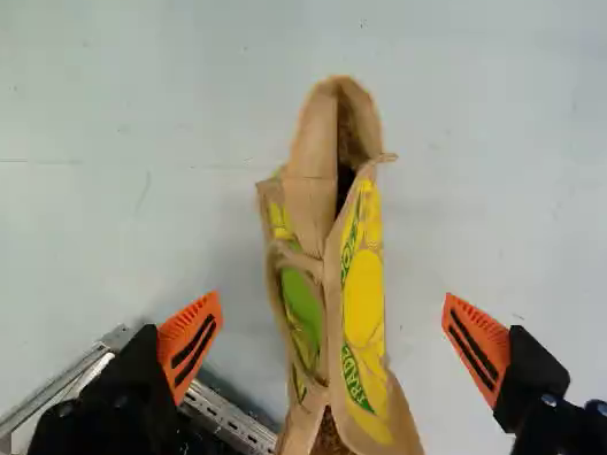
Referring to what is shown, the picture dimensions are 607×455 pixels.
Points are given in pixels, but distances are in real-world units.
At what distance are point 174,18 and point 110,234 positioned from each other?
1.330 feet

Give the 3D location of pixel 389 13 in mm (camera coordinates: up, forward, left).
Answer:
(381, 493, -153)

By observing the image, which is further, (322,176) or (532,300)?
(532,300)

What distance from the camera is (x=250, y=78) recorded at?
1.705 ft

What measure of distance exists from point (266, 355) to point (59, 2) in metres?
0.75

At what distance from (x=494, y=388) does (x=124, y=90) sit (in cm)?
65.9

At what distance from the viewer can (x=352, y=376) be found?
0.35m

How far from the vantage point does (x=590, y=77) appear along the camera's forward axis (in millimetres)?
489

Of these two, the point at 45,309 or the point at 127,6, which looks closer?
the point at 127,6

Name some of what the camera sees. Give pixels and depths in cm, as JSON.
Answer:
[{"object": "bag", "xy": [363, 300], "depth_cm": 45.1}]

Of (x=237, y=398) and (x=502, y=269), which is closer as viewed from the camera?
(x=502, y=269)

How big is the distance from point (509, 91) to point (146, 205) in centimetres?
72.7

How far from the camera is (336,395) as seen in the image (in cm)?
28.4

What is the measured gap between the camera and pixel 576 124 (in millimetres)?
502

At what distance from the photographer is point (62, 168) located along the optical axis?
0.56m

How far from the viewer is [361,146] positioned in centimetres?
26.1

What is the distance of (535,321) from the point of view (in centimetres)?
56.2

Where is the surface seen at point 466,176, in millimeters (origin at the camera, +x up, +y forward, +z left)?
(103, 526, -325)
